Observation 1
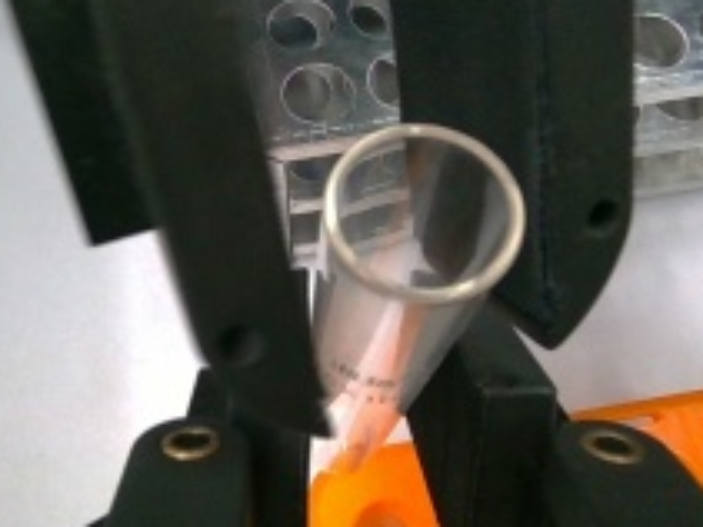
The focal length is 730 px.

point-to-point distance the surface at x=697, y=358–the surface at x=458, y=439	19.6 centimetres
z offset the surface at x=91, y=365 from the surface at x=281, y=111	4.2 centimetres
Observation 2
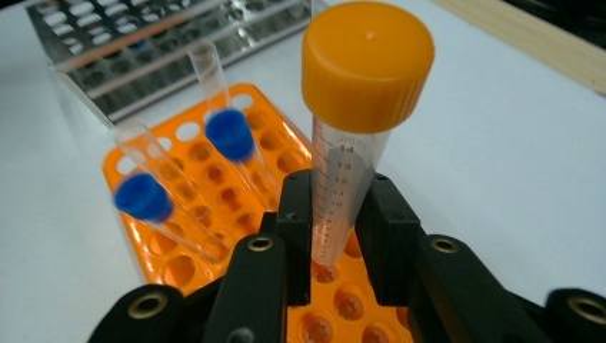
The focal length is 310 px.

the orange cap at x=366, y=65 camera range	4.4 centimetres
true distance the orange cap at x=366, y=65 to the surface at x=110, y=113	30.8 centimetres
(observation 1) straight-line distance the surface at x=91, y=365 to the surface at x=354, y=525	11.0 centimetres
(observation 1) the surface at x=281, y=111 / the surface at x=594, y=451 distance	14.1 centimetres
